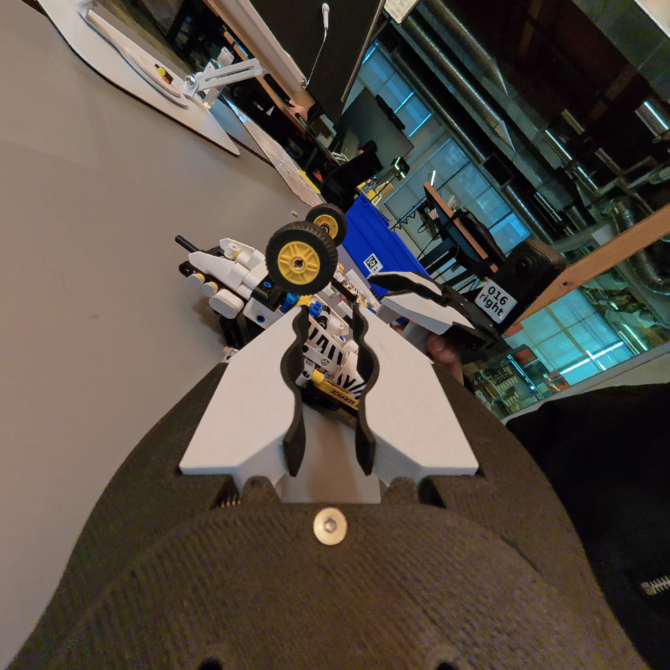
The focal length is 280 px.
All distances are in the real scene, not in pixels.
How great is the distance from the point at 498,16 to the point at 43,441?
5.708 m

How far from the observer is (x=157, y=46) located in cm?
301.6

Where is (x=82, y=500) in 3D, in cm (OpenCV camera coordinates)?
(-8.5, 5.6, 9.4)

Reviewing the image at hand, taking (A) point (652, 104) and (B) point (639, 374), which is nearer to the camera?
(A) point (652, 104)

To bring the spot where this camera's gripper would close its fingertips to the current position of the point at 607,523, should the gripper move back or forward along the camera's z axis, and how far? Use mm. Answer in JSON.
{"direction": "forward", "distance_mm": 85}

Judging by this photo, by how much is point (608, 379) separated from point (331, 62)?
166.72 inches

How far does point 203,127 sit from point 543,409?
0.619 meters

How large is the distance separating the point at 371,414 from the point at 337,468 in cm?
14.1

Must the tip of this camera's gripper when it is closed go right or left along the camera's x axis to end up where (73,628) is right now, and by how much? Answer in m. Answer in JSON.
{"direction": "left", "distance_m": 0.039}

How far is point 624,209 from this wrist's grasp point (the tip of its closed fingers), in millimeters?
4474

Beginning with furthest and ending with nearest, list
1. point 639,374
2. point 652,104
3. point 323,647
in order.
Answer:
point 639,374 → point 652,104 → point 323,647

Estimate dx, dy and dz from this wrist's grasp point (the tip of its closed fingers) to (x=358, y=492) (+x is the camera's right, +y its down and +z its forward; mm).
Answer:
(16, 126, 46)

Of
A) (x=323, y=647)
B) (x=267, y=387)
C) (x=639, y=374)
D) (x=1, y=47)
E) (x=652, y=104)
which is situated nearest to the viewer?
(x=323, y=647)

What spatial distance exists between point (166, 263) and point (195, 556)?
19.0cm

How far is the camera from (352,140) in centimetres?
346.8

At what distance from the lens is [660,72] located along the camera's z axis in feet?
6.055

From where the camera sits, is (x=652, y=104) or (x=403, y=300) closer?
(x=403, y=300)

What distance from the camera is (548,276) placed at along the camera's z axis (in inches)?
9.87

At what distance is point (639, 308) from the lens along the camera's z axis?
4307mm

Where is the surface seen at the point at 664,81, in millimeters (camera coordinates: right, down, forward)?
(2180, -1674, 1859)

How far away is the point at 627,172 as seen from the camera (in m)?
3.124

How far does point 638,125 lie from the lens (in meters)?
2.884

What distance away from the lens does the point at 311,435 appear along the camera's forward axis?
19.8 centimetres

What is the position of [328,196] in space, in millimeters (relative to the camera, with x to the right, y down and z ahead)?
(-63, -1278, 2589)

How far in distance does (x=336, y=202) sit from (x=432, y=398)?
299.9 centimetres

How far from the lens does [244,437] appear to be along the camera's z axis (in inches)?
2.76

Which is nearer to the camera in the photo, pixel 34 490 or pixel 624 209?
pixel 34 490
